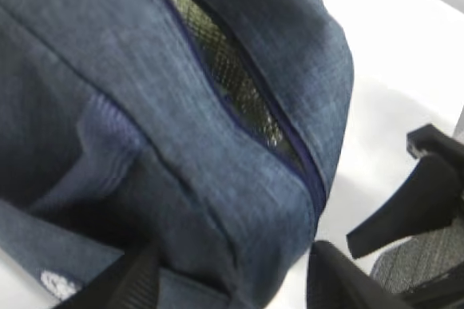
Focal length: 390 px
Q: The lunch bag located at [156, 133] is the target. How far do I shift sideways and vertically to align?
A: Left 22 mm, up 42 mm.
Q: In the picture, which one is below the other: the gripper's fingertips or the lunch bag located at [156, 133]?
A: The gripper's fingertips.
